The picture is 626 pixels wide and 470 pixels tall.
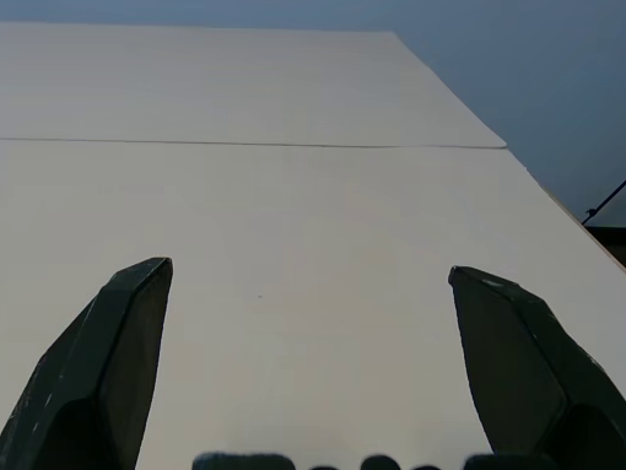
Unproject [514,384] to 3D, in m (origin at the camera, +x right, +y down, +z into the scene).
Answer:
(0.038, 0.029, 0.094)

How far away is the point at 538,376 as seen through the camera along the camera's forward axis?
8.7 cm

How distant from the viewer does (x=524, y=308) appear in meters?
0.097

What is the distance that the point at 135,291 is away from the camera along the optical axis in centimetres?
8.9

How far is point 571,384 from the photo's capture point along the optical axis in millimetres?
81

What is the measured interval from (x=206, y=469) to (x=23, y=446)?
2.4 cm

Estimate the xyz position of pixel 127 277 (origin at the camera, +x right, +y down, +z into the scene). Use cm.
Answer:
(-3.8, 0.9, 9.5)

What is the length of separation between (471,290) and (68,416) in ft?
0.287

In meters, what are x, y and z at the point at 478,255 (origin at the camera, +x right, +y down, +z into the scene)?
(0.099, 0.013, 0.298)

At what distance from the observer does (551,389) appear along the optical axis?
0.271 ft

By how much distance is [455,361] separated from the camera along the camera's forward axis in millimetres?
226

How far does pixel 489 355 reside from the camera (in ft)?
0.344

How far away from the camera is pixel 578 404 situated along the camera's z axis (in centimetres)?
7.8

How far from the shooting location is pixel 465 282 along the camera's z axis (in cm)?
11.7
